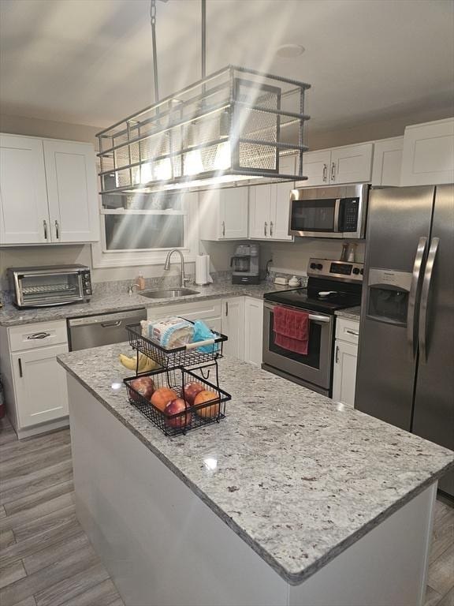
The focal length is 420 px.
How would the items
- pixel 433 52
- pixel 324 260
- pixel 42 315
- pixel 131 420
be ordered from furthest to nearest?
1. pixel 324 260
2. pixel 42 315
3. pixel 433 52
4. pixel 131 420

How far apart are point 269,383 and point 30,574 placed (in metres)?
1.48

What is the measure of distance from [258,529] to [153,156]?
1338mm

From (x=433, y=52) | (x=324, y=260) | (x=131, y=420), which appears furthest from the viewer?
(x=324, y=260)

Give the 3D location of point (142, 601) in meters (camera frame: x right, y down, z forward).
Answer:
(-0.34, 1.21, 1.69)

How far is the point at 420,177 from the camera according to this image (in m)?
2.84

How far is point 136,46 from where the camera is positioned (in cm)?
208

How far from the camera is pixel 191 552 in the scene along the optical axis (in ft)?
4.31

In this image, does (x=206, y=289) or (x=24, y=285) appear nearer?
(x=24, y=285)

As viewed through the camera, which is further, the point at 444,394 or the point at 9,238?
the point at 9,238

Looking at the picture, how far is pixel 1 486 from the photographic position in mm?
2639

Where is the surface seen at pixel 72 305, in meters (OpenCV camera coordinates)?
(-1.25, 0.02, 3.39)

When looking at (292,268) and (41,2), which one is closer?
(41,2)

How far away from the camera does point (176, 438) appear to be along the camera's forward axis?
139cm

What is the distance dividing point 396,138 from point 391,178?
0.28 metres

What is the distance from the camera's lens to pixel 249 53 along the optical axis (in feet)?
7.03

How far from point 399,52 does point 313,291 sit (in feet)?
7.02

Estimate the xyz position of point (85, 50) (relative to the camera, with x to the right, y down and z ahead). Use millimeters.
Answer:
(-722, -1285, 2123)

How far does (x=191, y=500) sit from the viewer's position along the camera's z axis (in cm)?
129

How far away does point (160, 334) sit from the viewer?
61.5 inches

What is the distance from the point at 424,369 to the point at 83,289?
2.63 metres

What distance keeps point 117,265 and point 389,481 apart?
3387 mm

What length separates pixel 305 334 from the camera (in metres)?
3.44
